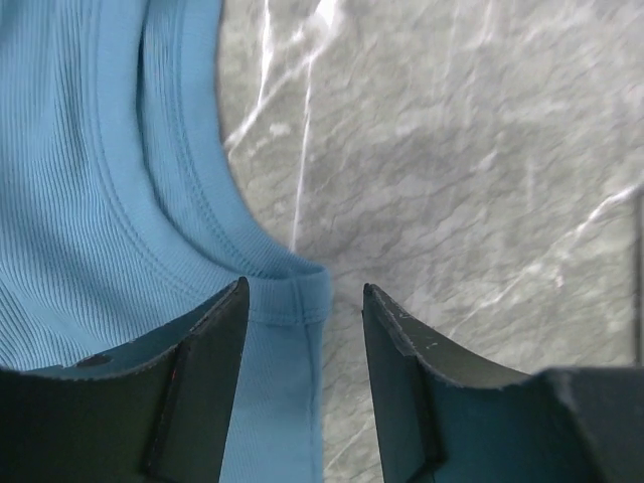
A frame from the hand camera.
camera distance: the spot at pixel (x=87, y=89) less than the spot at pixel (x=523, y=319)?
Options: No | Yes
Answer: Yes
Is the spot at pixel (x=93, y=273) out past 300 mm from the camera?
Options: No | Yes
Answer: No
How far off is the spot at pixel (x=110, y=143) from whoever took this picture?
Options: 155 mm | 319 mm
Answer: 155 mm
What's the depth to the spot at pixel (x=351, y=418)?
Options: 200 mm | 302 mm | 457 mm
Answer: 200 mm
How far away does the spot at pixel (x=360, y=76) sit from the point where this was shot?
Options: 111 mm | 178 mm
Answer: 178 mm
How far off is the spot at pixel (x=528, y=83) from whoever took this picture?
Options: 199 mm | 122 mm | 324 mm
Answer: 199 mm
